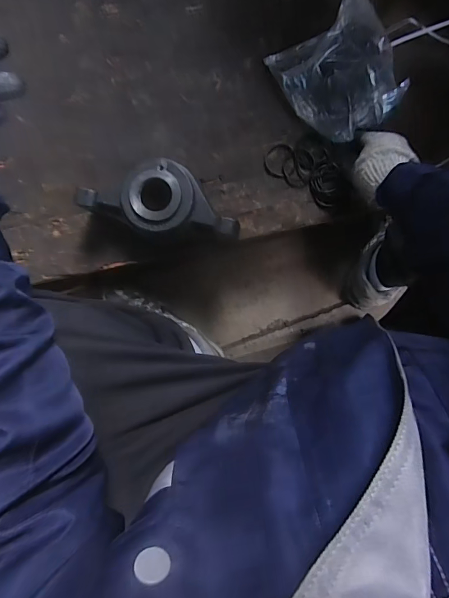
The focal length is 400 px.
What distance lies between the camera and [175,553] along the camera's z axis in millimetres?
188

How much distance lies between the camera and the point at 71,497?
10.03 inches

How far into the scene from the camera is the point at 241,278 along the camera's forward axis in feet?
2.520

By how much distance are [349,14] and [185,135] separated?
0.309m

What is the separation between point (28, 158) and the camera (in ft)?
2.225

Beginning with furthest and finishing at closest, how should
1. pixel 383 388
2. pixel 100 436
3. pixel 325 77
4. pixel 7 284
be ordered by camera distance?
pixel 325 77
pixel 100 436
pixel 7 284
pixel 383 388

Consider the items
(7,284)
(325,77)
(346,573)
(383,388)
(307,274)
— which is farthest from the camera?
(307,274)

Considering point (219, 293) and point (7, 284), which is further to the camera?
point (219, 293)

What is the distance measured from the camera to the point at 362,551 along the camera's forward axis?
158 millimetres

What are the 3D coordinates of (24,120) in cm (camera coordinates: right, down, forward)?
(-32.1, -29.1, 67.4)

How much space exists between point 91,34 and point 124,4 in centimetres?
7.1

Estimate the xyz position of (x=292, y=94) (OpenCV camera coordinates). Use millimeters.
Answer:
(109, -323, 621)

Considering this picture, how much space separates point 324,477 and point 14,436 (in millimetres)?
183

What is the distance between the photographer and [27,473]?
255mm

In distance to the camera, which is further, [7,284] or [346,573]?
[7,284]

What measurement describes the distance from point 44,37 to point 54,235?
1.040 ft

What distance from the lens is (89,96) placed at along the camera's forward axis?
0.662 meters

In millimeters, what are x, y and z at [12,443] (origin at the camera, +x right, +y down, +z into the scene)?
(-125, 85, 252)

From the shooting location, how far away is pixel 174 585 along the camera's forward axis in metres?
0.177

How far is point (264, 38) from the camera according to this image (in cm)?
65.3

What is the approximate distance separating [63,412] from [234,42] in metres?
0.633

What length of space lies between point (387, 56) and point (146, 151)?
40.5 cm
